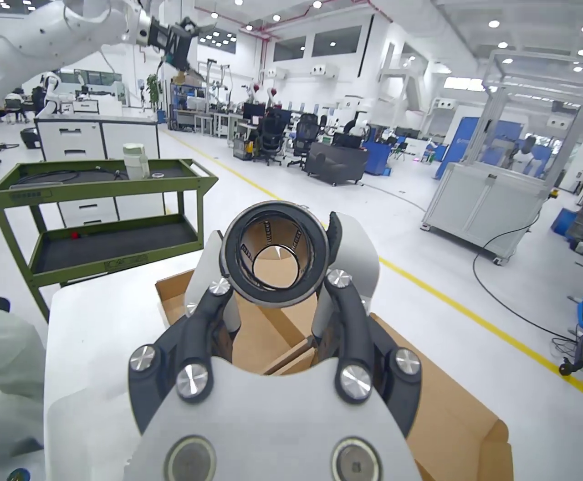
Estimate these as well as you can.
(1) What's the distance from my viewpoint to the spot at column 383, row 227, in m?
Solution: 2.58 m
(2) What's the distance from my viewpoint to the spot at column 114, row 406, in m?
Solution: 0.33 m
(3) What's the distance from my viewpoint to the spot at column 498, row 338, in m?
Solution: 1.30 m
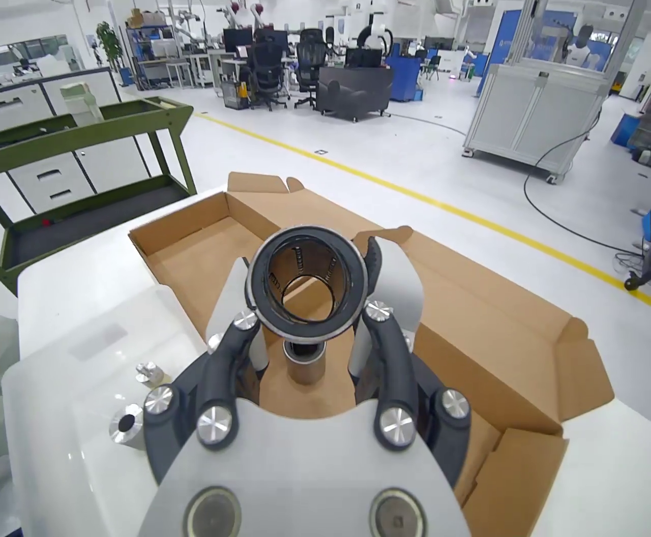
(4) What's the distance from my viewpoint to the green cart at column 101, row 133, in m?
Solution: 0.66 m
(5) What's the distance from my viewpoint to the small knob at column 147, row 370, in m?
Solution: 0.29 m
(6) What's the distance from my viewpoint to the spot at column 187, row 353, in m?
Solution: 0.35 m
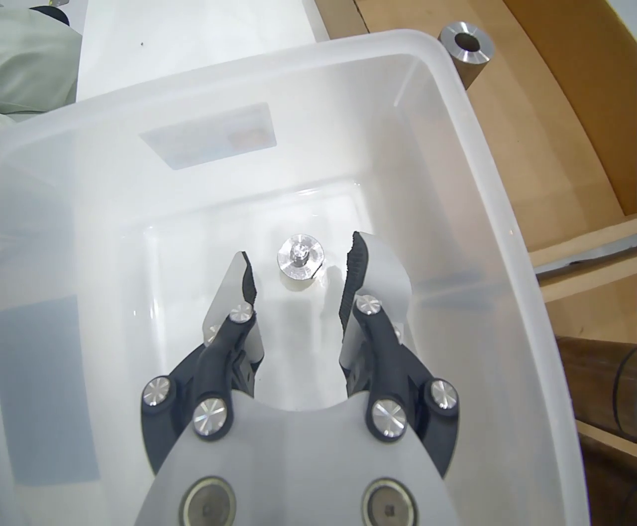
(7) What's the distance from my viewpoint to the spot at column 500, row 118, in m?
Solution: 0.19 m
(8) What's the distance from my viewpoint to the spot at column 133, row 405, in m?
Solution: 0.16 m
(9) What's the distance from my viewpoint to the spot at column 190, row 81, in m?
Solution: 0.09 m
